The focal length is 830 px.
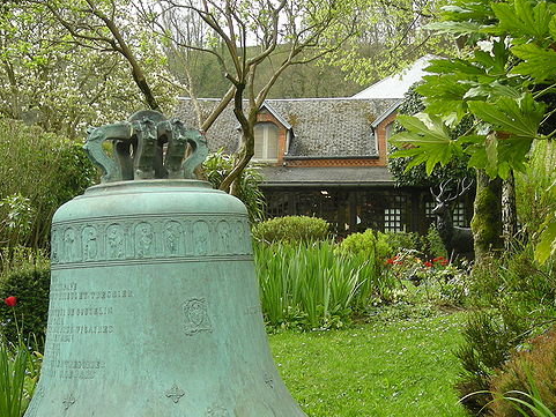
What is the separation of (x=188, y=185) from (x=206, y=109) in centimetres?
2464

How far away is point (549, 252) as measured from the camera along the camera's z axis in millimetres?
3745

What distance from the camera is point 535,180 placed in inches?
386

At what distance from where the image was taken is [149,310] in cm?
365

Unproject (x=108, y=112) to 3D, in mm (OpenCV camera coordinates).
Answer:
(-5670, -3189, 27977)

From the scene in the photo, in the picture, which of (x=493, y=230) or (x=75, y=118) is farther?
(x=75, y=118)

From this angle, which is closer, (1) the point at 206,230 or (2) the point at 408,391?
(1) the point at 206,230

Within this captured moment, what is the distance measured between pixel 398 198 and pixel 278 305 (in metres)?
18.4

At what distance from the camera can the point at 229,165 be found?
18.3 m

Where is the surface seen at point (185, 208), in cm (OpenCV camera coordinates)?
(-41, 0, 371)

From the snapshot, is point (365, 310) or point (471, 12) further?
point (365, 310)

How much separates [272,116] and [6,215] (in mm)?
13618

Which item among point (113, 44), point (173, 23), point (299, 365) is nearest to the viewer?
point (299, 365)

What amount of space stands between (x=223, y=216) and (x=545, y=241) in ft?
4.84

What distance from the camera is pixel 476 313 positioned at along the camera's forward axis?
237 inches

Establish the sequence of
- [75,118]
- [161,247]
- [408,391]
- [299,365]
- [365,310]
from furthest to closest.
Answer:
[75,118] > [365,310] > [299,365] > [408,391] > [161,247]

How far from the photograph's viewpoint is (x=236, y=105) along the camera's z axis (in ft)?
43.8

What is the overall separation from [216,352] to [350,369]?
3.71 metres

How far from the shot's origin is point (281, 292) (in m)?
10.0

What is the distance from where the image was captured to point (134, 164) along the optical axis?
3.95 meters

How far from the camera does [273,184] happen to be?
1078 inches

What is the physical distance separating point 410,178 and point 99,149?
20.3 m

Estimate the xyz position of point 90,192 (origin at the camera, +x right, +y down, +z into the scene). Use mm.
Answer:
(-879, -75, 3914)
